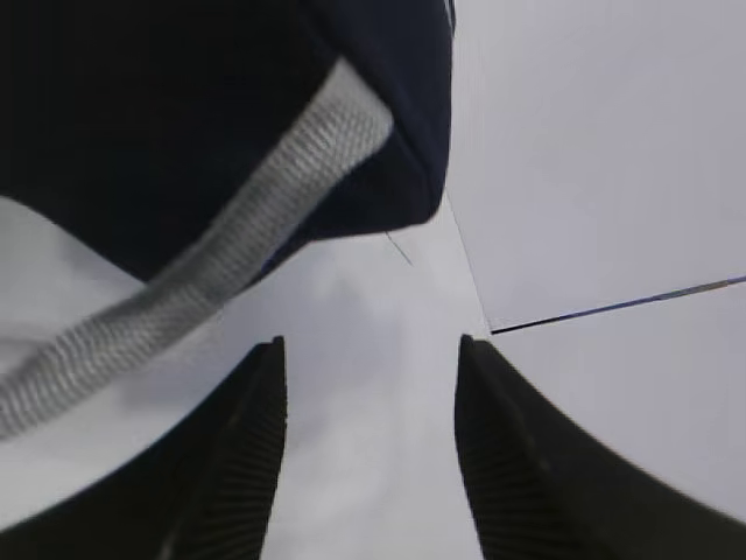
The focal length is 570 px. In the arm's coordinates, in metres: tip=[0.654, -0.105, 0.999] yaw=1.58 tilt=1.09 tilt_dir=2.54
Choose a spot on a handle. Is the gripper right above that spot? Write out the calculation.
Handle: at (199, 281)
Where the gripper would land: (11, 442)
Offset right in the picture ≈ -0.024 m (as if seen from straight overhead; perspective puts the point's pixel right of the landing spot)
Offset up in the picture ≈ 0.023 m
Picture right, in the arm's axes = (cos(yaw), sin(yaw)) = (cos(1.58), sin(1.58)) = (-0.009, 1.000)
Picture up, in the arm's axes = (-sin(yaw), cos(yaw)) = (-1.000, -0.009)
Move = offset right × picture right + offset up × picture up = -0.024 × (-0.009, 1.000) + 0.023 × (-1.000, -0.009) = (-0.023, -0.024) m
New position = tip + move = (0.654, -0.105) + (-0.023, -0.024) = (0.631, -0.129) m
Distance to move = √((-0.023)² + (-0.024)²) = 0.033 m
Lined up (within 0.02 m)? 0.033 ≥ 0.02, so no
